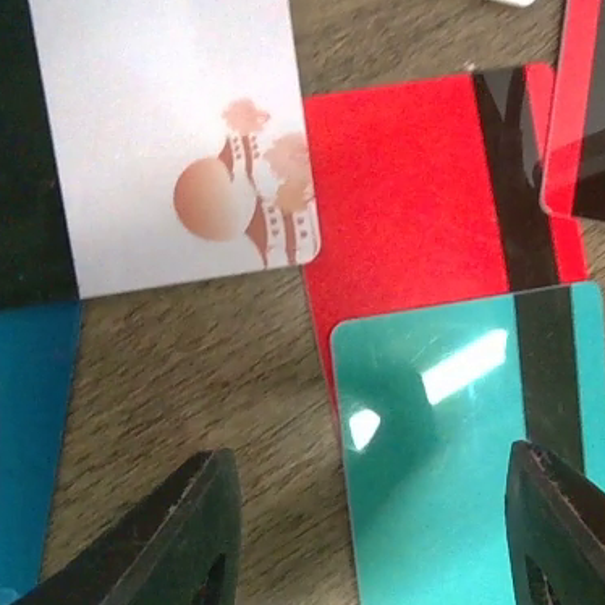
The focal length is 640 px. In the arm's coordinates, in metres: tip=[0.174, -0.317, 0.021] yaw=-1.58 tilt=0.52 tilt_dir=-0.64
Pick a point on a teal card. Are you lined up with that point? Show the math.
Teal card: at (440, 385)
Going straight down, the gripper lands at: (348, 455)
Gap right in the image ≈ 0.017 m
Gap up in the image ≈ 0.010 m
Image right, in the arm's axes = (cos(yaw), sin(yaw)) = (cos(-1.58), sin(-1.58)) = (-0.009, -1.000)
Image up, in the arm's axes = (-sin(yaw), cos(yaw)) = (1.000, -0.009)
Move = gap right · image right + gap up · image up = 0.017 · (-0.009, -1.000) + 0.010 · (1.000, -0.009) = (0.010, -0.017) m
Goal = tip + move = (0.174, -0.317) + (0.010, -0.017) = (0.184, -0.334) m
Length of the move = √(0.010² + (-0.017)²) = 0.01972 m
Lined up (within 0.02 m)? 0.01972 < 0.02, so yes
